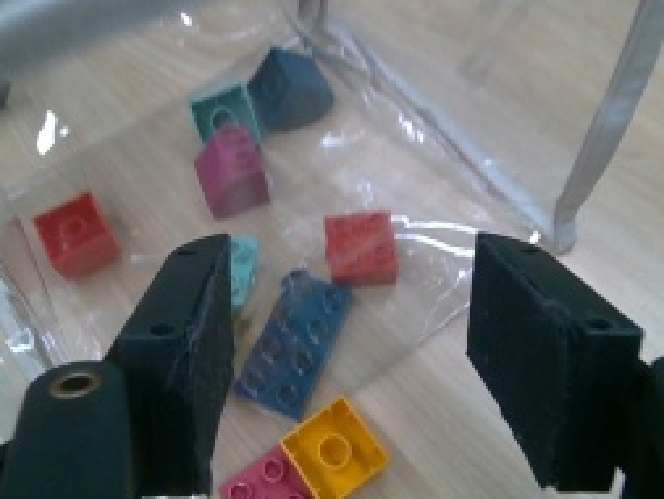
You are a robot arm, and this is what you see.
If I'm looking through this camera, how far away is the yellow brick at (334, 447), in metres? Looks like 0.227 metres.
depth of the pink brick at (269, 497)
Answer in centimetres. Close to 22.7 centimetres.
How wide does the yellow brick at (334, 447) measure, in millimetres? Best guess: 33 millimetres.
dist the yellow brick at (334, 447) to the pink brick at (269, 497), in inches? I'd say 1.3 inches.
